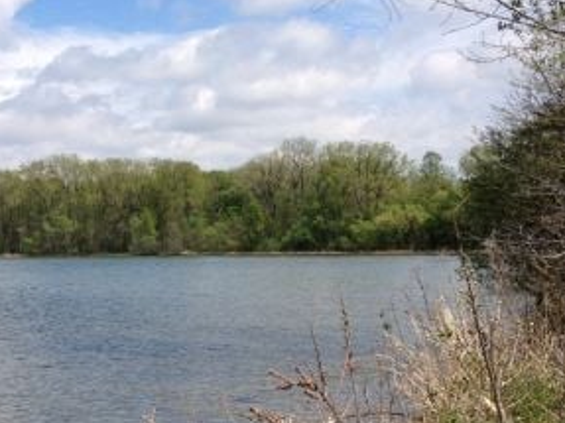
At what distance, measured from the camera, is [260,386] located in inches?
888

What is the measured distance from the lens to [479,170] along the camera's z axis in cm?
2955

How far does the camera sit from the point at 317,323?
3772 centimetres

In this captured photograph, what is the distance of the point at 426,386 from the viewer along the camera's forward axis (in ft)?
35.7

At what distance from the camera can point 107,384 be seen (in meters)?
23.6

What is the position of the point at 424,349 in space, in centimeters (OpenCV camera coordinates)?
(161, 158, 1191)

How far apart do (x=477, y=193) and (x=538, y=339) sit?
17184 millimetres

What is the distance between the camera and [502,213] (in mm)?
27411

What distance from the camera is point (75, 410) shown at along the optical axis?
798 inches

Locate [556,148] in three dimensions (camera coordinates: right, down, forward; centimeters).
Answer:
(399, -90, 1564)

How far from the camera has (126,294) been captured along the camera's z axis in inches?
2383

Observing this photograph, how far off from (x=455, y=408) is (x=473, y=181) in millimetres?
19742

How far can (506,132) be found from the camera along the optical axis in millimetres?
27004

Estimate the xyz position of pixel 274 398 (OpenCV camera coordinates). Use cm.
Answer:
(-16, 376, 2062)
